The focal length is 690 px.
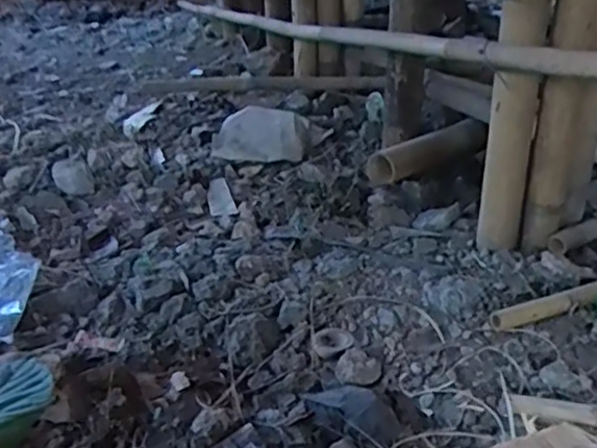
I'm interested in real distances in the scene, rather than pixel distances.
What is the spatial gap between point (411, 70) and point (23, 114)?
1.39m

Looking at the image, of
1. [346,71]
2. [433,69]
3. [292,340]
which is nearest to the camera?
[292,340]

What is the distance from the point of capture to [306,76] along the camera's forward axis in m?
2.15

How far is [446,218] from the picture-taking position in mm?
1524

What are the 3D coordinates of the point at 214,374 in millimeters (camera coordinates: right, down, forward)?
(-135, 241, 1106)

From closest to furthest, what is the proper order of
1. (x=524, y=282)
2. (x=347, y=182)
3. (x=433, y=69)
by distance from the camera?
1. (x=524, y=282)
2. (x=347, y=182)
3. (x=433, y=69)

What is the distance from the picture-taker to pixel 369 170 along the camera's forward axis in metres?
1.67

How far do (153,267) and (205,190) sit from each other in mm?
366

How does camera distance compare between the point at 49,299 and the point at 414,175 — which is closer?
the point at 49,299

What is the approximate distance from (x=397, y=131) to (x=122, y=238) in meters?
0.73

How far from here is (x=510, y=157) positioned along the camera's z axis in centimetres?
133.8

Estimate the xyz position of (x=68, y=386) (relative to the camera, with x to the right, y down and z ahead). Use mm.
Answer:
(-342, 241, 1029)

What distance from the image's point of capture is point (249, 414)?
1.05 m

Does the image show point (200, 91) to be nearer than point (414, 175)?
No

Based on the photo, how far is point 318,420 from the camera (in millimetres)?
1019

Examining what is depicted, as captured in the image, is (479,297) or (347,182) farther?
(347,182)

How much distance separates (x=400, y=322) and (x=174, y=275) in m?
0.43

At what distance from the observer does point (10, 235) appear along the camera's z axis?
1.49m

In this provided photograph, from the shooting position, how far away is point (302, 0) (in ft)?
6.52

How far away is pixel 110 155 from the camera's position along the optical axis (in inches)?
73.77

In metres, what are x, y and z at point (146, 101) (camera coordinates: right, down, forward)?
(-0.487, -0.392, 2.216)

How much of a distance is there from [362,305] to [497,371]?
0.854ft

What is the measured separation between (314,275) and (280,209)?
11.80 inches
